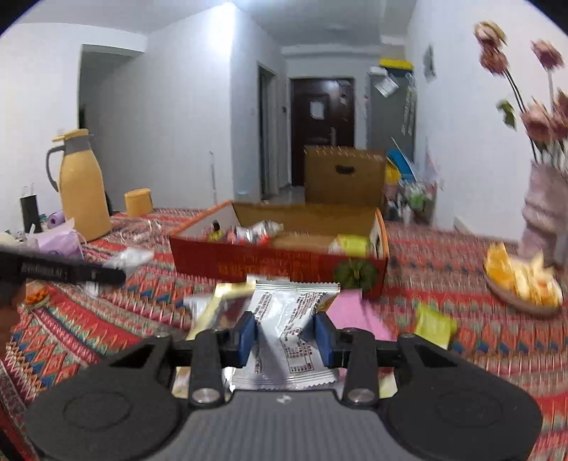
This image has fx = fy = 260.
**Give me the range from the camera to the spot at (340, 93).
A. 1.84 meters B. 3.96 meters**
B. 3.96 meters

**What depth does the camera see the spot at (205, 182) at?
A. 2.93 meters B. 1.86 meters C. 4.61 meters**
A. 2.93 meters

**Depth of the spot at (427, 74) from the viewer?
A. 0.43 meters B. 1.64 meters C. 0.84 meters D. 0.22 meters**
B. 1.64 meters

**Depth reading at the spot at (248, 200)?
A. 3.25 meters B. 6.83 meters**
A. 3.25 meters

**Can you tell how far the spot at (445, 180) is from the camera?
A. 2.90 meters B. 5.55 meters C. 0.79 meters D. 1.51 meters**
D. 1.51 meters

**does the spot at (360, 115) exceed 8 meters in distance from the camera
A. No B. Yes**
A. No

